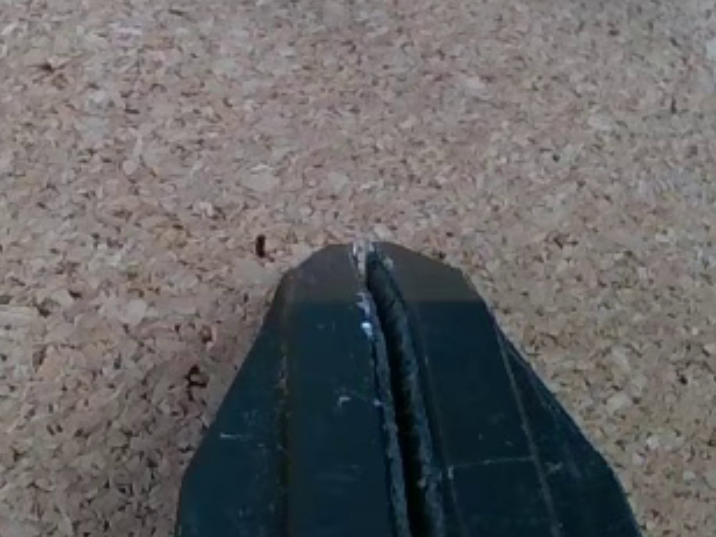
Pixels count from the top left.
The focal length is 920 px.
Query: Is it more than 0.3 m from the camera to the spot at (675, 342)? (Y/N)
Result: N
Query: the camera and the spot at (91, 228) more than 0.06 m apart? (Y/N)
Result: Y
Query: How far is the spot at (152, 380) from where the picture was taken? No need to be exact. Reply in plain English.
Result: From the viewpoint of this photo, the spot at (152, 380) is 0.10 m away.
